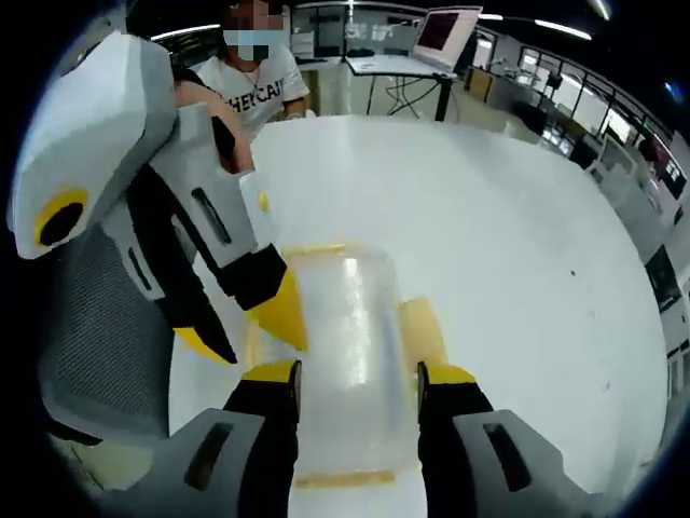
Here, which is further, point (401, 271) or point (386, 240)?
point (386, 240)

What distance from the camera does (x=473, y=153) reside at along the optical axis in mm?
426

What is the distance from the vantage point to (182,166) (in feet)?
0.201

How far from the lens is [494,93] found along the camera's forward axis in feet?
9.540

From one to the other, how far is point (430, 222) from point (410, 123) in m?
0.362

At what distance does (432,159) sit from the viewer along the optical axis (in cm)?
39.4

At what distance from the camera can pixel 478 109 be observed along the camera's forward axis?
291.6 centimetres

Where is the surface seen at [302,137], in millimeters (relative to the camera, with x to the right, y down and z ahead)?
(-113, -275, 442)

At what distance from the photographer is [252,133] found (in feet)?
2.035

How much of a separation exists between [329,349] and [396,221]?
182mm

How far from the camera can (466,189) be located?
34.6 centimetres

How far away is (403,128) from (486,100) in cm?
464.5

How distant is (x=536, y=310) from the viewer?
0.223 m

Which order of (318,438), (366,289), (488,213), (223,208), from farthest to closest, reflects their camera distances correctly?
(488,213) > (366,289) > (318,438) > (223,208)

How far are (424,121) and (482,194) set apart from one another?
315 mm

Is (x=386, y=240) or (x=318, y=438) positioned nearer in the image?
(x=318, y=438)

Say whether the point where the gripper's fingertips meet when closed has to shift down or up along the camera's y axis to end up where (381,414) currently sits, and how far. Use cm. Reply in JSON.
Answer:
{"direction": "down", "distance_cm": 8.3}

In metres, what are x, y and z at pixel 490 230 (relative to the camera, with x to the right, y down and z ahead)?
(0.202, -0.048, 0.295)

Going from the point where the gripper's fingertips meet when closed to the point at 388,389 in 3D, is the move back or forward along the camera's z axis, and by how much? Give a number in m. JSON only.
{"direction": "forward", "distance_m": 0.059}

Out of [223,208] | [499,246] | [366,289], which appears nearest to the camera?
[223,208]

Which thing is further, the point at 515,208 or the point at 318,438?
the point at 515,208

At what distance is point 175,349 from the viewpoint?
0.646 feet

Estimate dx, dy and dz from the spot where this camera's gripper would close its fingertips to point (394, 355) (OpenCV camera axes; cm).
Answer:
(2.7, 3.4, 7.7)

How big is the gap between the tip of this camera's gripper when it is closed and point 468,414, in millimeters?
77

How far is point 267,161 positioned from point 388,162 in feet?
0.751

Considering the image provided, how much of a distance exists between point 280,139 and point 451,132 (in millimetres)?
422

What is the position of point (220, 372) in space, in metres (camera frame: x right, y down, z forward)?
(-0.139, 0.115, 0.189)
